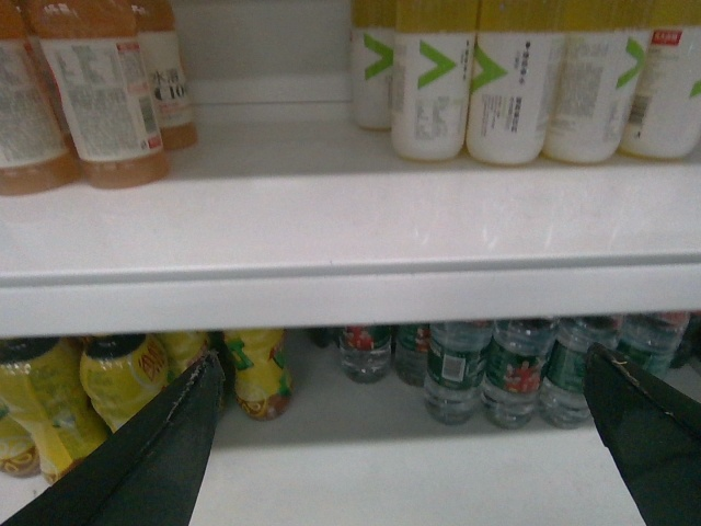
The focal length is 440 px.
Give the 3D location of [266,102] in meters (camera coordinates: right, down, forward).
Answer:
(-0.111, -0.202, 0.514)

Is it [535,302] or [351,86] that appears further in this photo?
[351,86]

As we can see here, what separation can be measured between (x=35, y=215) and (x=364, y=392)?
1.280 ft

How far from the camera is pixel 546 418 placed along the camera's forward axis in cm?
50.7

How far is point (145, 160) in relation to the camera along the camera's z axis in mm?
342

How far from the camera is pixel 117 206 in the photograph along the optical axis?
12.42 inches

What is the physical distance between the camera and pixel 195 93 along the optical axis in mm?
503

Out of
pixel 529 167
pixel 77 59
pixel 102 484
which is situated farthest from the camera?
pixel 529 167

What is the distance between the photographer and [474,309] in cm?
25.1

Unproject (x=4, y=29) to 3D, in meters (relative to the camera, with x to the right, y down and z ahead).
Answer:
(-0.239, -0.165, 0.293)

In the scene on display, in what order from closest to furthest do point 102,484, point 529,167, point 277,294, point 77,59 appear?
1. point 102,484
2. point 277,294
3. point 77,59
4. point 529,167

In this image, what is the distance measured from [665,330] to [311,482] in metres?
0.386

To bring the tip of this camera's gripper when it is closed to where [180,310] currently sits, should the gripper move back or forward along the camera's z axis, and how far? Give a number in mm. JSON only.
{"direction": "forward", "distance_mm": 144}

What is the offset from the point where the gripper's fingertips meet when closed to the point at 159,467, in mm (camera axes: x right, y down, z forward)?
(-42, 9, -28)

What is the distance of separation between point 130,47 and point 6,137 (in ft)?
0.362

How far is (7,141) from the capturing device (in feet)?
1.026

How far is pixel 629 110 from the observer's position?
0.355 metres

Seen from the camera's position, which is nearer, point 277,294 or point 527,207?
point 277,294

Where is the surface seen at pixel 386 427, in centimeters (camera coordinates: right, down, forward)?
(2.9, 17.8, 50.8)

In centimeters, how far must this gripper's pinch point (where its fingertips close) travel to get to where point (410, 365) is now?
46.0

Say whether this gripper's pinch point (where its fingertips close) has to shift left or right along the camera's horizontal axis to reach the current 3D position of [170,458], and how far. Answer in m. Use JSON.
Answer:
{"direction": "left", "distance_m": 0.042}

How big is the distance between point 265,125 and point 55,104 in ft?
0.717

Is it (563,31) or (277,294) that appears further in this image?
(563,31)

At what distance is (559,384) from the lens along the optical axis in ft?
1.554

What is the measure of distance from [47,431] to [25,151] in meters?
0.239

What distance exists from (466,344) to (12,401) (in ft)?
1.317

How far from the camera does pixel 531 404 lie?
1.589 feet
